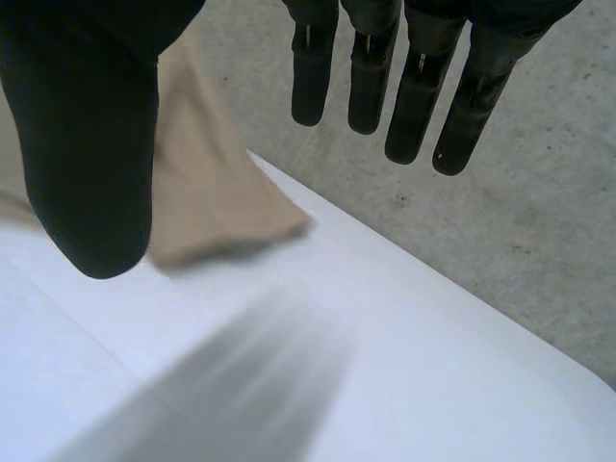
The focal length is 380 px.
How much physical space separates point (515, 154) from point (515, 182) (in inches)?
1.74

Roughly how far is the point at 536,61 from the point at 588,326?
42.5 cm

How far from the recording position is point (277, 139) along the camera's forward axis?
738mm

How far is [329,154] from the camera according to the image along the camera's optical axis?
0.706 m

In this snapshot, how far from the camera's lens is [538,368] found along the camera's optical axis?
540 millimetres

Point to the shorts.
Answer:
(216, 208)

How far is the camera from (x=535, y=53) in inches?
22.04

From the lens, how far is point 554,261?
60.3 centimetres

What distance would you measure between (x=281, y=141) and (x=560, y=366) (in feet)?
1.978

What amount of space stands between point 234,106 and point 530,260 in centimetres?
60.8

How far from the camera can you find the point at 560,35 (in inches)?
21.48

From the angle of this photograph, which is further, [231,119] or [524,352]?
[231,119]

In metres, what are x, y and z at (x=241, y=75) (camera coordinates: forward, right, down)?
(0.742, -0.125, -0.299)

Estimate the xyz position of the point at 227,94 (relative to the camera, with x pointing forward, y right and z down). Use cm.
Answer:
(76.1, -15.5, -26.8)

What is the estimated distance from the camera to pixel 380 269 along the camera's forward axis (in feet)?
1.875

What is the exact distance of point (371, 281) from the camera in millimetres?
528
